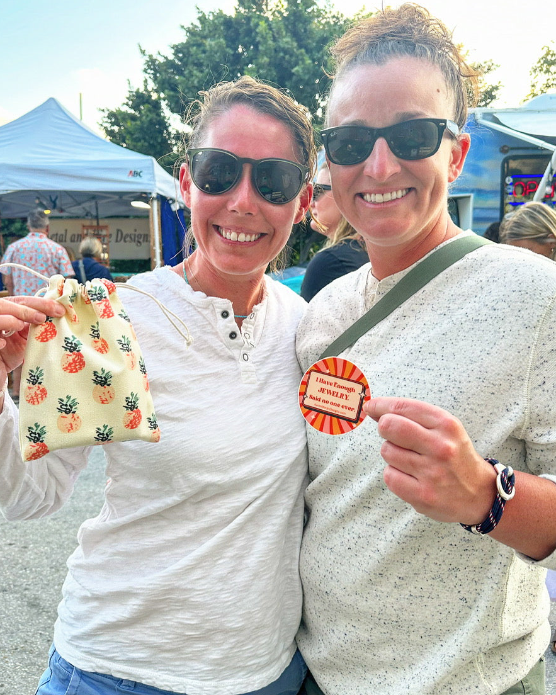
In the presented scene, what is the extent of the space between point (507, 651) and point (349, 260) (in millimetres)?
2089

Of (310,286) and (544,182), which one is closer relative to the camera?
(310,286)

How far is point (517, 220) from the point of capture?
3785 millimetres

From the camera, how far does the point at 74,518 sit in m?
4.14

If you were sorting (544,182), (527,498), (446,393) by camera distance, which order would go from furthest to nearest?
1. (544,182)
2. (446,393)
3. (527,498)

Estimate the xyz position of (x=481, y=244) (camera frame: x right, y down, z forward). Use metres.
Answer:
(0.46, -0.23, 1.38)

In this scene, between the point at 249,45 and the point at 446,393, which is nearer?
the point at 446,393

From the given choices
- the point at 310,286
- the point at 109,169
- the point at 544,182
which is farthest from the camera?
the point at 109,169

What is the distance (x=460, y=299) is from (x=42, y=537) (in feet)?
11.4

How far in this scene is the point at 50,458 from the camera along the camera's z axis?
4.80 feet

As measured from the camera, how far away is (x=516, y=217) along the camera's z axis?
383 cm

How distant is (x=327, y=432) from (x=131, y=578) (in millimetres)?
574

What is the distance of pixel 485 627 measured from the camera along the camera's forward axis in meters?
1.23

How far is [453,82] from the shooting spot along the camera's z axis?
146cm

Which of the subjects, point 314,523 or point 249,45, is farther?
point 249,45

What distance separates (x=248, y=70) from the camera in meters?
18.0

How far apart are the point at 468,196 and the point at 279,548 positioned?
6.48 metres

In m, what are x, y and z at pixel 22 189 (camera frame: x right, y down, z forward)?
(-3.41, -2.11, 7.95)

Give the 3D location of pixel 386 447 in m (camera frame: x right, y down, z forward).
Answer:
(0.19, 0.17, 1.03)

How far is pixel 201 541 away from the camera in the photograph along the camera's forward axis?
4.52ft

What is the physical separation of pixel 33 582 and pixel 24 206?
10.6 m

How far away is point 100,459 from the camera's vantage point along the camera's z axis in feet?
18.0

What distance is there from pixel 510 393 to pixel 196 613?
84cm
